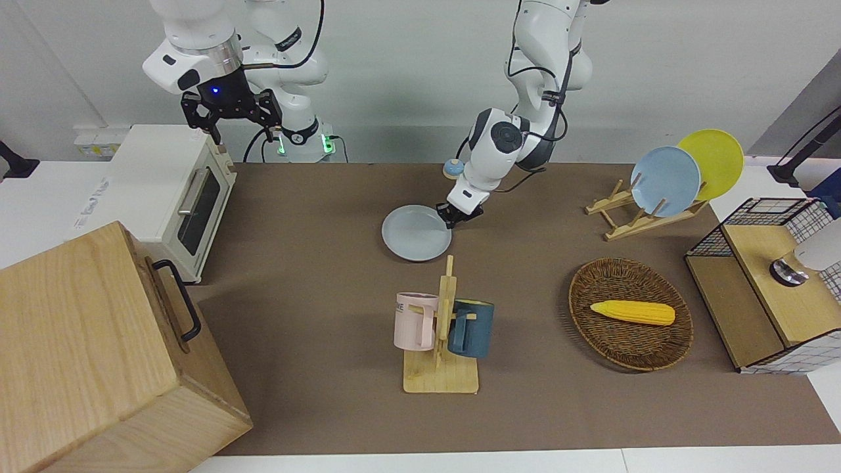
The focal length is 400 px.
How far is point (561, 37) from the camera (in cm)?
81.2
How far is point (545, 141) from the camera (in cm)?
87.0
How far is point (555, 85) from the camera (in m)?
0.853
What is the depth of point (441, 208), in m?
1.000
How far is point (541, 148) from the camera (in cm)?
87.1
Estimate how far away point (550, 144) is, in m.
0.881
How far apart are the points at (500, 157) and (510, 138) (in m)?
0.043
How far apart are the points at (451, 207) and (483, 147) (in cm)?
21.6
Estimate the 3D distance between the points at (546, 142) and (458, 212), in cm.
26.1
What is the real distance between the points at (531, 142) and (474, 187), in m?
0.155
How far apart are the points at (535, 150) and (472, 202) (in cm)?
17.5
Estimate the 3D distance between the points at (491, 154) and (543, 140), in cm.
15.0
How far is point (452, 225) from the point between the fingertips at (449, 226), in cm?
2.7
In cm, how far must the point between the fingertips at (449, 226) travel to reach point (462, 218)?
7.2
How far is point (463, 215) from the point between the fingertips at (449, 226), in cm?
8.2
